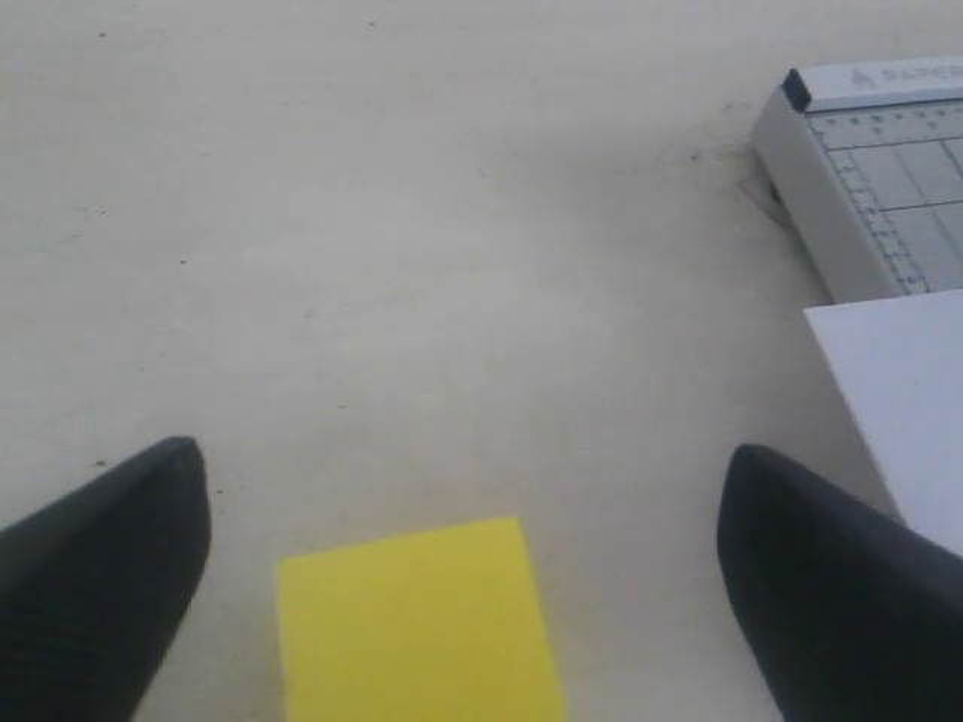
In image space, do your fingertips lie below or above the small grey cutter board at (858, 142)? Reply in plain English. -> In the 2D image, the fingertips are below the small grey cutter board at (858, 142).
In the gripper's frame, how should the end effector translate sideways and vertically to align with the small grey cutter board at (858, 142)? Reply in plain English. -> You'd move 15.7 cm right and 3.7 cm up.
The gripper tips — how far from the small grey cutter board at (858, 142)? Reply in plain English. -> My estimate: 25.1 cm.
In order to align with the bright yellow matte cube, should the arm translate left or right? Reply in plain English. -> left
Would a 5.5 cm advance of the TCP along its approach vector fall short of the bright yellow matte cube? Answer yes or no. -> no
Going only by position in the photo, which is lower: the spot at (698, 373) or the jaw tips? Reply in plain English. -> In the photo, the jaw tips appear lower than the spot at (698, 373).
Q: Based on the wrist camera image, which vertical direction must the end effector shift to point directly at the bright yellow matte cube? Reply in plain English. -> In the picture, down.
